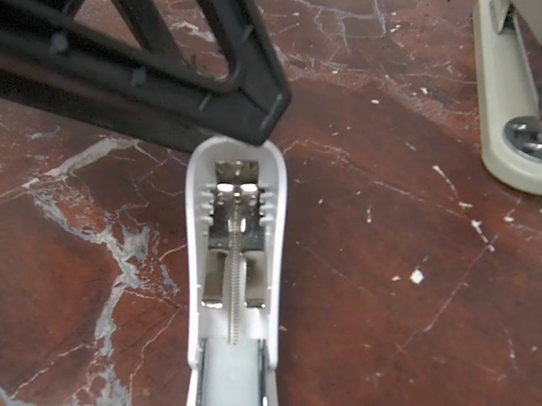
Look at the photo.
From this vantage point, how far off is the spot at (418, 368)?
about 12.0 cm
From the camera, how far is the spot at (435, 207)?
about 16.6 cm
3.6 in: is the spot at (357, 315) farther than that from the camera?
yes
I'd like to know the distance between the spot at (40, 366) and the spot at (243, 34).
about 10.3 cm
